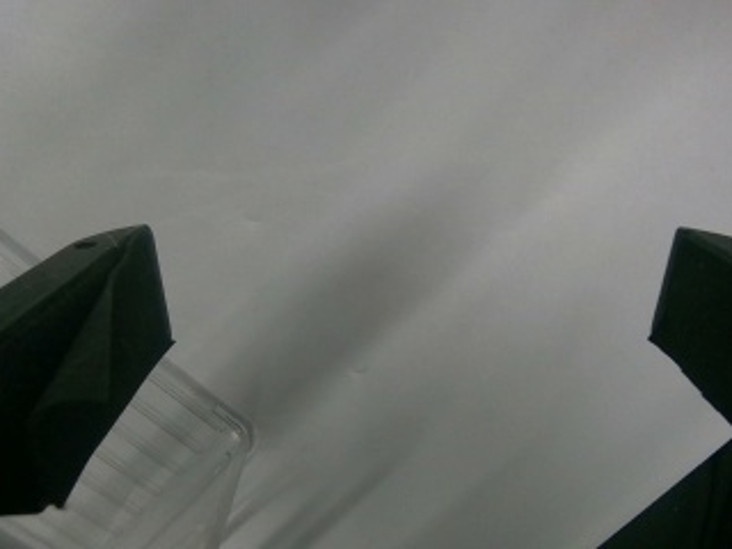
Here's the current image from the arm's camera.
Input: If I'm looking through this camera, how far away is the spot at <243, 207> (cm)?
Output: 14.2 cm
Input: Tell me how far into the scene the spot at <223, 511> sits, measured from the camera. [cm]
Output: 16.3 cm
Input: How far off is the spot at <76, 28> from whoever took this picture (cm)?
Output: 12.9 cm
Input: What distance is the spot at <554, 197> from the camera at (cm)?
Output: 14.6 cm
